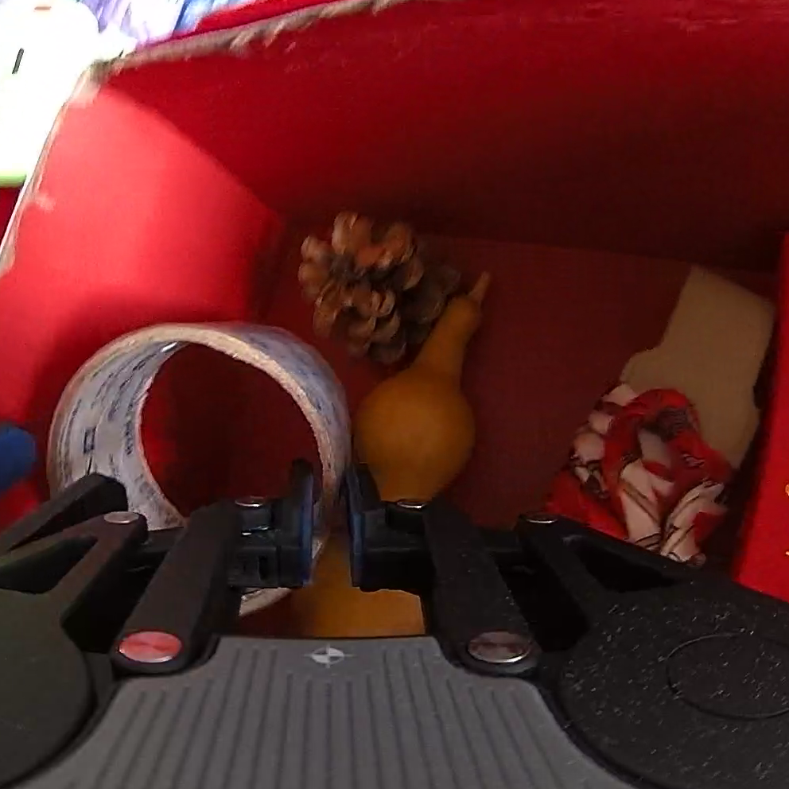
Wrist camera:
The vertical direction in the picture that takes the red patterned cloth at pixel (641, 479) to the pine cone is up.
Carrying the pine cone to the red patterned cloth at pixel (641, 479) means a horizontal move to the right in the frame.
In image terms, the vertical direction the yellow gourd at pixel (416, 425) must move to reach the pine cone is up.
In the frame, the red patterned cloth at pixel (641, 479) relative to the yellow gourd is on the right.
